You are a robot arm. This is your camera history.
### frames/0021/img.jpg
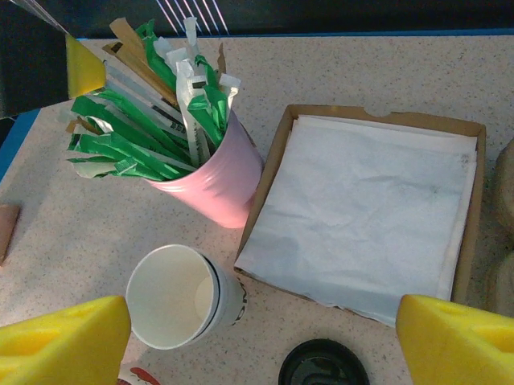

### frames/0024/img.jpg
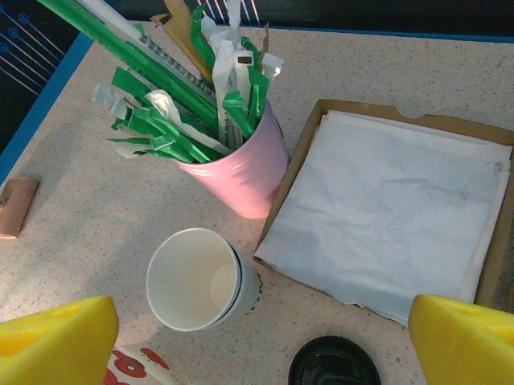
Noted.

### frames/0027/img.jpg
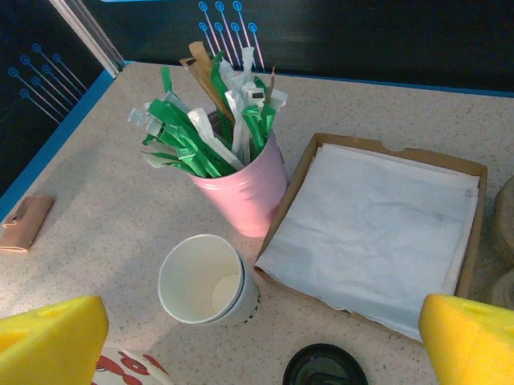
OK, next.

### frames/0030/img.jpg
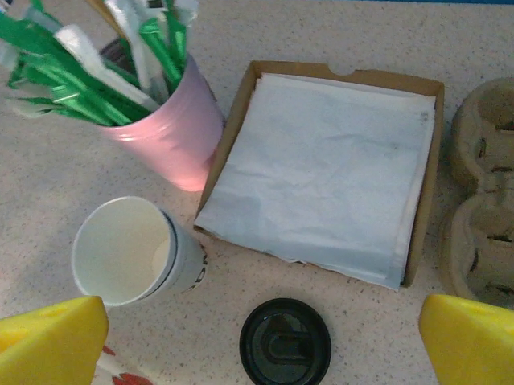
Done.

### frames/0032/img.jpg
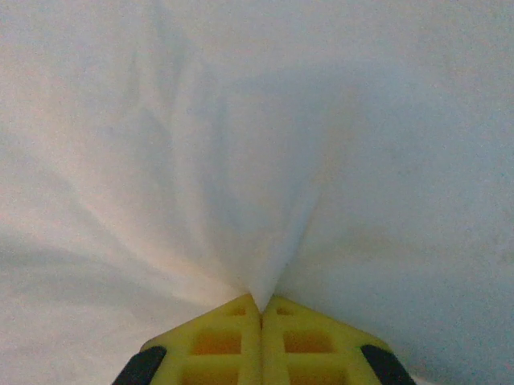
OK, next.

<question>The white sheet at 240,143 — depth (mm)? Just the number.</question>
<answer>87</answer>
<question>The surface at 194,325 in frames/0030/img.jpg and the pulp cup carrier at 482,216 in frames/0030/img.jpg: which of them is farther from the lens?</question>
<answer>surface at 194,325 in frames/0030/img.jpg</answer>
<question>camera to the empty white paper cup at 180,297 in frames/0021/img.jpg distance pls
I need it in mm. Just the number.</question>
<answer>346</answer>
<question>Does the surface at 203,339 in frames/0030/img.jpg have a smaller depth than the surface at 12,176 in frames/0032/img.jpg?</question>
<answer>no</answer>
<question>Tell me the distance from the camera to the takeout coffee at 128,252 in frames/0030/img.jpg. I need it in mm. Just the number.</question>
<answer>316</answer>
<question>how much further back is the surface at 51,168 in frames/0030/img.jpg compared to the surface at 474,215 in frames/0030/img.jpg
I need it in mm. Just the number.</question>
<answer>199</answer>
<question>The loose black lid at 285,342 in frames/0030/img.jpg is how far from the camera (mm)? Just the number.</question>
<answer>292</answer>
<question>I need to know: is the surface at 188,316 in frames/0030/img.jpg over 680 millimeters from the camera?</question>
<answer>no</answer>
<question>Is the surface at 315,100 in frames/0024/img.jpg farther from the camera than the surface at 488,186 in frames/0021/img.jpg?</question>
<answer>yes</answer>
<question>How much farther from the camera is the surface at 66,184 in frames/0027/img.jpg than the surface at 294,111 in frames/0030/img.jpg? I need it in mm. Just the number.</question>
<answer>249</answer>
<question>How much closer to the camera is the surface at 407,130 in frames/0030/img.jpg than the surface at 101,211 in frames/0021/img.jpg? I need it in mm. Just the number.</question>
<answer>171</answer>
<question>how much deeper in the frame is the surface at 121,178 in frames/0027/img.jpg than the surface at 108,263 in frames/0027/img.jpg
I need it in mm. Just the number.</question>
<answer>88</answer>
